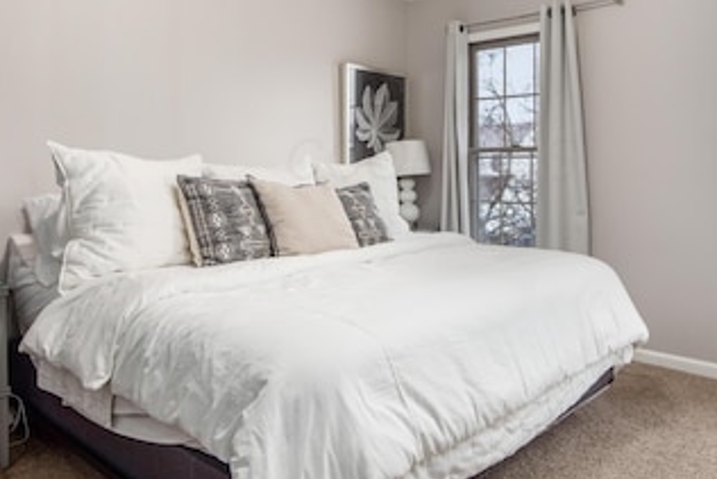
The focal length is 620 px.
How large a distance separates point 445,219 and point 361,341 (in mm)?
2685

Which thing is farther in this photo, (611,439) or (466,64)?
(466,64)

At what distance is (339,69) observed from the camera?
13.3 feet

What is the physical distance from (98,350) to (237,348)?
634 millimetres

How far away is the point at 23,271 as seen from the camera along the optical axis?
2734mm

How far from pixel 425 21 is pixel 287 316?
318 cm

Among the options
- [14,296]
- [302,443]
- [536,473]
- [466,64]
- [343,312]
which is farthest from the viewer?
[466,64]

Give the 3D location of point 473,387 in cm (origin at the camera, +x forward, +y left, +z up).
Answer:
(183, -34, -41)

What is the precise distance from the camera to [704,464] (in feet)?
7.59

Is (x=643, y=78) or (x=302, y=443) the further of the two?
(x=643, y=78)

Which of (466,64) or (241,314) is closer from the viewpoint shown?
(241,314)

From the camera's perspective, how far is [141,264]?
8.17 ft

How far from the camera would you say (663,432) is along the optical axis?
8.47ft

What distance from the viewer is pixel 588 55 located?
3.42 m

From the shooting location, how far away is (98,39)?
306 centimetres

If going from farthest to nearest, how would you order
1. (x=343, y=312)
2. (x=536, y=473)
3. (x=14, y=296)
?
(x=14, y=296)
(x=536, y=473)
(x=343, y=312)

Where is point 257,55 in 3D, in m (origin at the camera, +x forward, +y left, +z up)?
(3.67, 0.58, 1.10)

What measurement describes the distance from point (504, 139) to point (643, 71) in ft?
3.45

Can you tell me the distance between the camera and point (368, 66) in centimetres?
422

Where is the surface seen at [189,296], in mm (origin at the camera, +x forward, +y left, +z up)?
(2074, 515, -163)

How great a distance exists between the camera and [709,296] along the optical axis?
10.3 ft

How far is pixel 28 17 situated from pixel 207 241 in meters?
1.35

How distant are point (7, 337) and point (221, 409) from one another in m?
1.43
